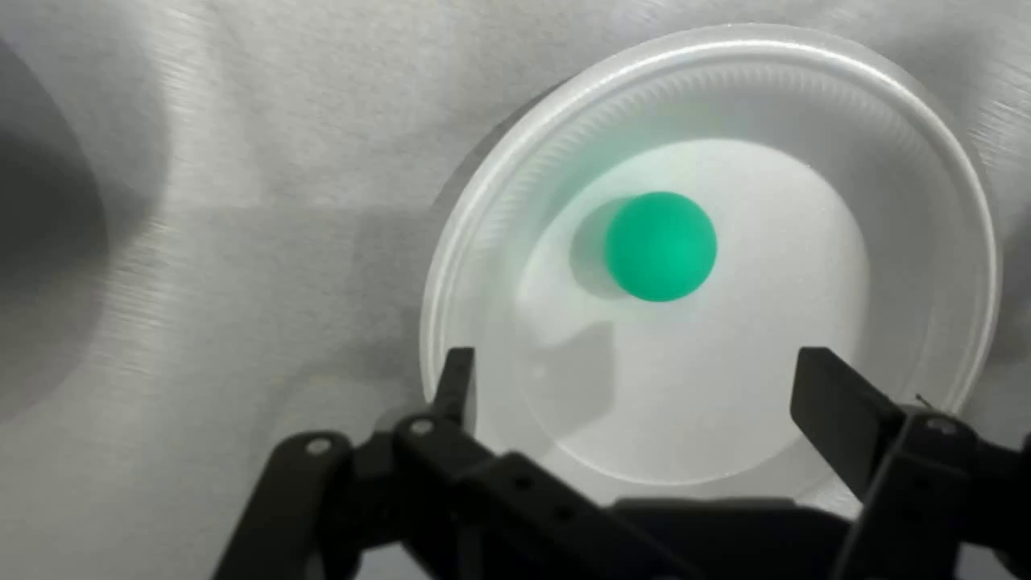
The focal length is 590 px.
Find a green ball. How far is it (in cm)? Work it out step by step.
Position in the image: (660, 236)
Opposite edges: (605, 246), (716, 246)
Apparent span = 716 - 605 = 111 px
True span ≈ 3.8 cm
Depth = focal length · true span / apparent span = 590 · 3.8 / 111 = 20.2 cm
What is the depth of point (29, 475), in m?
0.243
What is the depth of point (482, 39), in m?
0.207
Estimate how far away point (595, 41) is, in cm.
21.2
